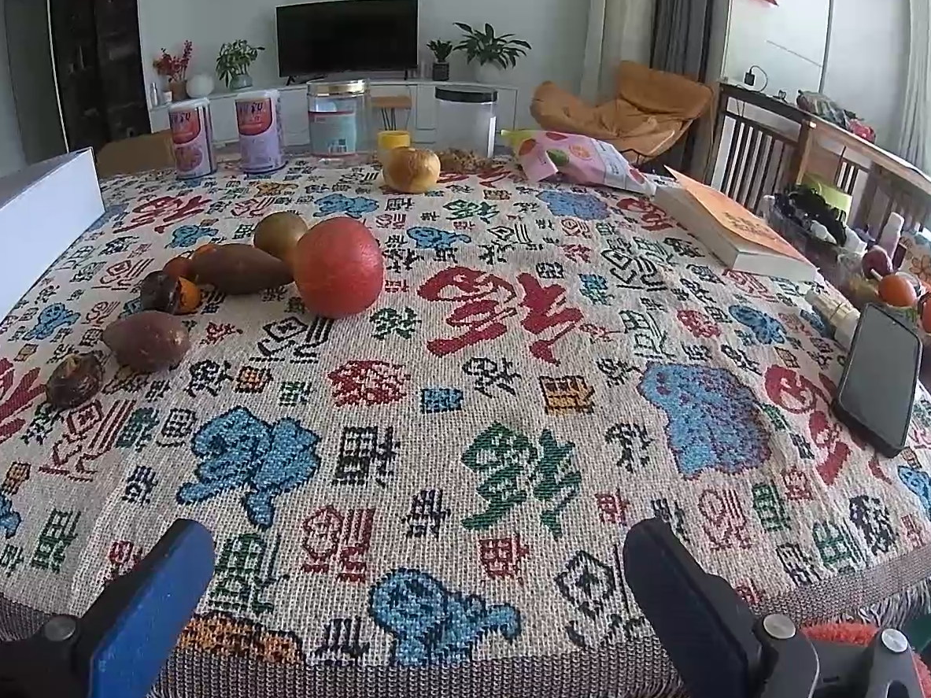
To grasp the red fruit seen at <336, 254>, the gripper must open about 5.9cm.
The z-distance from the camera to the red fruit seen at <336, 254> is 29.7cm.
